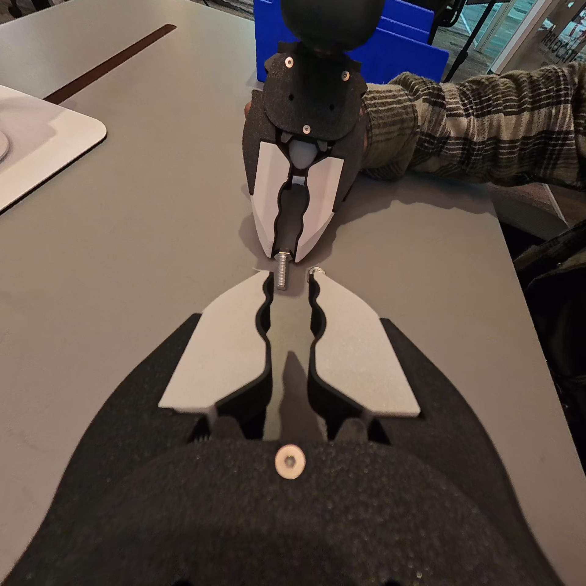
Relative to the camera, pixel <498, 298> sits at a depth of 267 millimeters.
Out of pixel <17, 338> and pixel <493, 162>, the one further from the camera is pixel <493, 162>.
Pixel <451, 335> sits 233 millimeters from the camera.
